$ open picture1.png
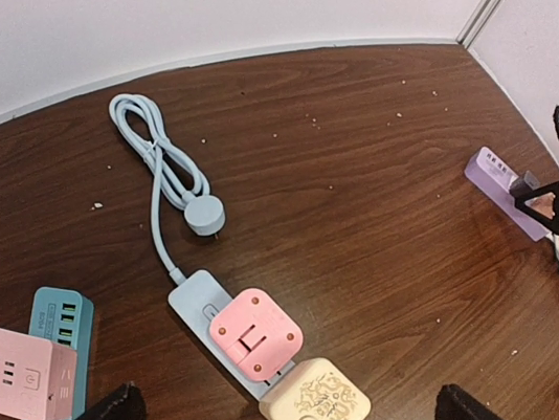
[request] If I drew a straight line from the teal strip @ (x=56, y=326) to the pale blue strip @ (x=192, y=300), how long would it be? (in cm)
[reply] about 12.3 centimetres
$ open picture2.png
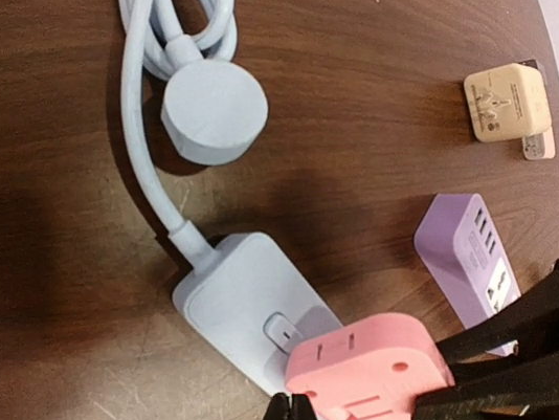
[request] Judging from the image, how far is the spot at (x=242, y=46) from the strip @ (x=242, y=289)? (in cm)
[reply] about 11.2 centimetres
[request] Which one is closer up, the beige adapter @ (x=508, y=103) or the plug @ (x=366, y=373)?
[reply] the plug
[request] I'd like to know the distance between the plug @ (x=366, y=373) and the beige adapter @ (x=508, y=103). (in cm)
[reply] about 23.1 centimetres
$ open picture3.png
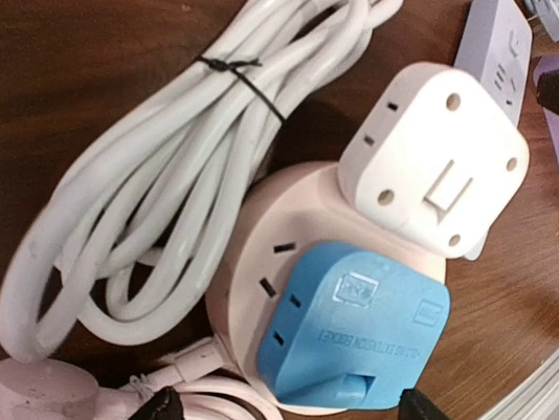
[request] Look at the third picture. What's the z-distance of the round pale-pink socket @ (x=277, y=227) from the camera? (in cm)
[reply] about 10.7 centimetres
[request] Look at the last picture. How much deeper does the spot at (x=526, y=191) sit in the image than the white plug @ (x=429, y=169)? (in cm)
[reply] about 12.7 centimetres
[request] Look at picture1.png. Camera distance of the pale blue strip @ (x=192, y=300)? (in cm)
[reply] about 28.3 centimetres
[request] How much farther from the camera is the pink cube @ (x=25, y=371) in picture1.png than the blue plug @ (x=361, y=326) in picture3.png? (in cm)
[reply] 7.2 centimetres
